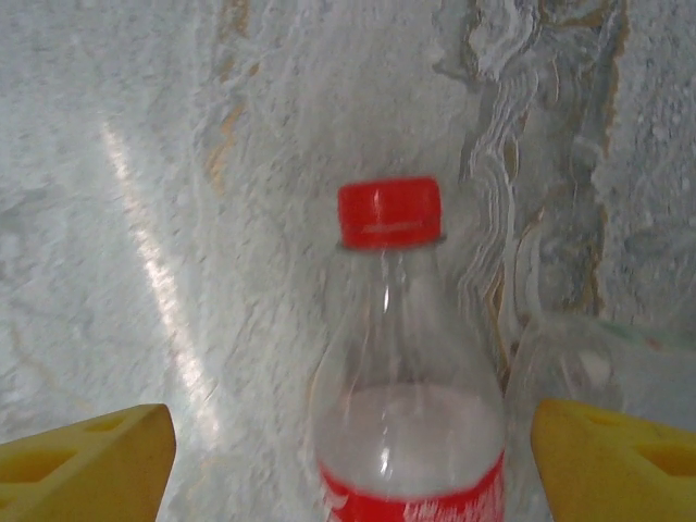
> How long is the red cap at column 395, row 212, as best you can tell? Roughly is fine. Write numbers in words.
three centimetres
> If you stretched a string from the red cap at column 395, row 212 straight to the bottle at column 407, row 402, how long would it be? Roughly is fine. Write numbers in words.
five centimetres
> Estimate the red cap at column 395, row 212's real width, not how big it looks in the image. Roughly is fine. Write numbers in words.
two centimetres
